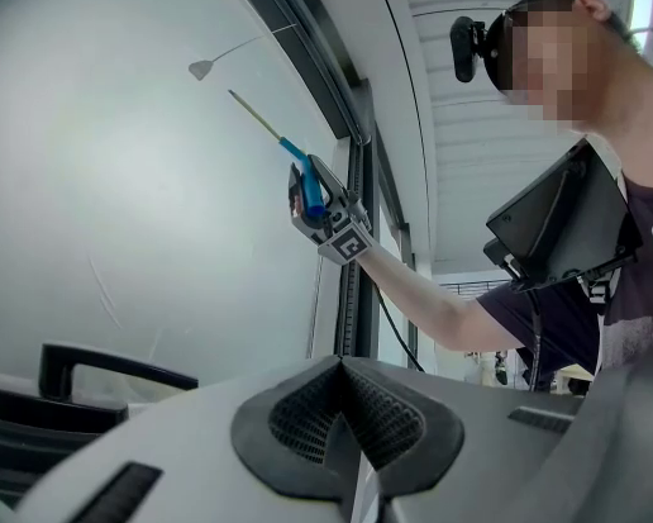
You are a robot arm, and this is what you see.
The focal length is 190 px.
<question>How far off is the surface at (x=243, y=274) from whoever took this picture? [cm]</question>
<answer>About 27.5 cm</answer>
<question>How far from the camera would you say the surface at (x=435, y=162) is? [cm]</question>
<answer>About 148.5 cm</answer>
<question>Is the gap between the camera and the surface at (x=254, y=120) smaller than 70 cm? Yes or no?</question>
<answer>Yes</answer>
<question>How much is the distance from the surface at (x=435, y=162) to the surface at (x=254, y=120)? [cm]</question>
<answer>About 175.7 cm</answer>
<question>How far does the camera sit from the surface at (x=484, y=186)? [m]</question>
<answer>About 1.756 m</answer>
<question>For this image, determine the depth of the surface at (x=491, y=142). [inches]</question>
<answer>About 49.9 in</answer>
